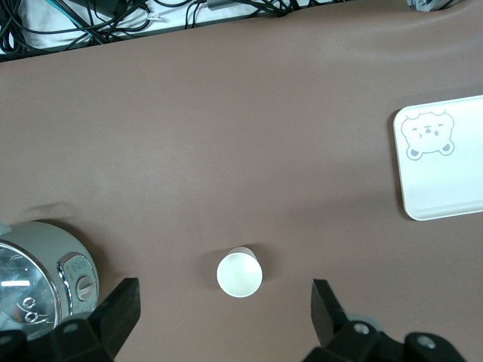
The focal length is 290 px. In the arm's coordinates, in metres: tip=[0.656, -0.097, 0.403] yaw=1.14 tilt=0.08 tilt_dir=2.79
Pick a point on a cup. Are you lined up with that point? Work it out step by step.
Cup: pixel (238, 273)
Spot straight below the gripper: (240, 214)
Gap right in the image ~ -0.004 m
Gap up in the image ~ -0.097 m
Image right, in the arm's axes = (cos(yaw), sin(yaw)) = (cos(1.14), sin(1.14)) = (0.418, 0.909)
Image up, in the arm's axes = (-sin(yaw), cos(yaw)) = (-0.909, 0.418)
Move = gap right * image right + gap up * image up = -0.004 * (0.418, 0.909) + (-0.097) * (-0.909, 0.418) = (0.087, -0.044) m
New position = tip + move = (0.656, -0.097) + (0.087, -0.044) = (0.743, -0.141) m
Distance to move = sqrt(0.087**2 + (-0.044)**2) = 0.097 m
Lined up (within 0.02 m)? 0.097 >= 0.02, so no
